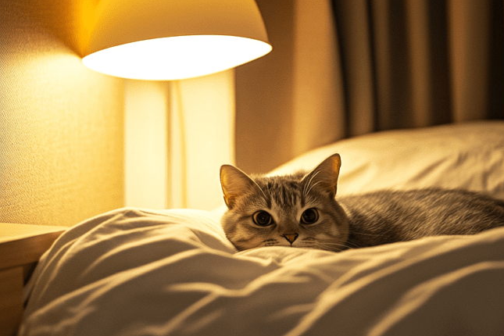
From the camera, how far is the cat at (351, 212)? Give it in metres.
Approximately 0.787 metres.
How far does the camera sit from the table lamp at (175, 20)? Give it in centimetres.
The table lamp at (175, 20) sits about 80.9 centimetres away.
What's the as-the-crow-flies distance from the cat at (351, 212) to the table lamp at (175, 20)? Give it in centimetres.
Looks like 29.2 centimetres.
